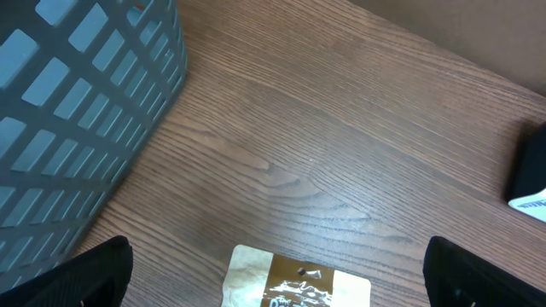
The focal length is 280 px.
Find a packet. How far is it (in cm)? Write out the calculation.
Pixel: (271, 280)
Edges: (226, 275), (354, 275)
Apparent size = 354 - 226 = 128 px
Physical size ≈ 14.0 cm
Depth = focal length * physical size / apparent size = 280 * 14.0 / 128 = 30.6 cm
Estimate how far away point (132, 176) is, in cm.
31.7
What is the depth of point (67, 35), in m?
0.15
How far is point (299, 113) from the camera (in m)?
0.34
